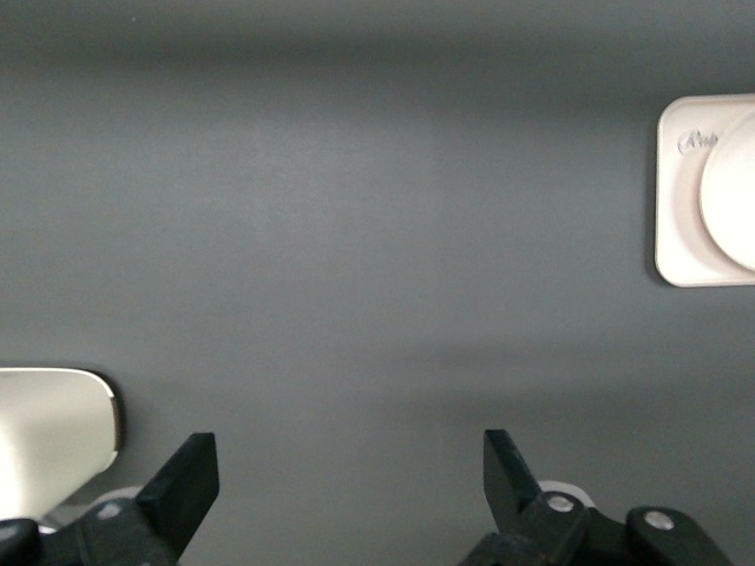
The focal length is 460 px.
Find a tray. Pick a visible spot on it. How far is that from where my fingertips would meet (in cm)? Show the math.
Where the fingertips would meet: at (352, 460), depth: about 16.4 cm
Tray: at (685, 236), depth: about 55.0 cm
Ahead = object depth - fingertip depth = 55.0 - 16.4 = 38.6 cm
Right of the fingertips: about 38.0 cm
Down from the fingertips: about -12.5 cm
Total distance = sqrt(ahead^2 + right^2 + down^2) = sqrt(38.6^2 + 38.0^2 + (-12.5)^2) = 55.6 cm
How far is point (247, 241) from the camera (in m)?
0.56
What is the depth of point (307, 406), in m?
0.57
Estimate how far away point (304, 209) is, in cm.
55.2
